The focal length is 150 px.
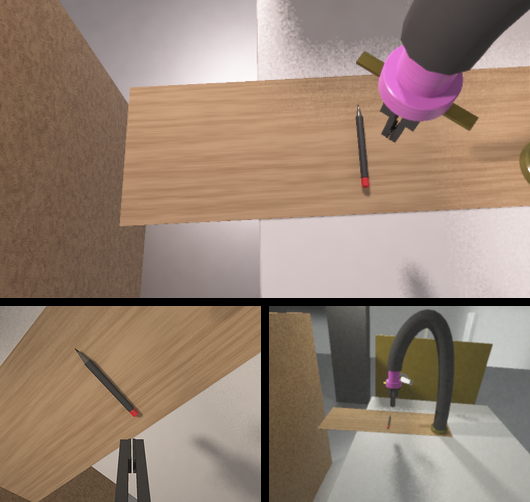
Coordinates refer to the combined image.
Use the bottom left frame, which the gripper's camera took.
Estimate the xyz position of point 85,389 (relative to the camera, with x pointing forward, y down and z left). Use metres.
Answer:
(0.226, -0.022, 0.068)

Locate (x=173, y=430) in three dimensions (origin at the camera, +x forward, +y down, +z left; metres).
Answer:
(0.266, 0.047, -0.075)

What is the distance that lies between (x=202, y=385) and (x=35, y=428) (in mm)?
283

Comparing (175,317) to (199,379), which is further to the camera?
(199,379)

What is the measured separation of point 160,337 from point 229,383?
12.8cm

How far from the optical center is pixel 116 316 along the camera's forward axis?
0.597 feet

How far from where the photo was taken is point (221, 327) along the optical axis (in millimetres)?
190

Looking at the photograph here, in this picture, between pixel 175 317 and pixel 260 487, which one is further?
pixel 260 487

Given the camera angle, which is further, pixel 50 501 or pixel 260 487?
pixel 50 501

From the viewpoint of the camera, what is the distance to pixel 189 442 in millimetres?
281

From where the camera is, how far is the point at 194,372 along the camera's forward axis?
0.216 metres

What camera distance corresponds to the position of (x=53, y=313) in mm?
180

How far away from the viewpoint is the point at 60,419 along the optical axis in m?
0.250

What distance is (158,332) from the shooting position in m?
0.191

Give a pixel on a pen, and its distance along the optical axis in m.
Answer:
[107, 384], 0.212 m

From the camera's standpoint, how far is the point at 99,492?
29.47 inches

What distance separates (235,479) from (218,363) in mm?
277

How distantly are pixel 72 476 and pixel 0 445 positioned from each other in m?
0.146
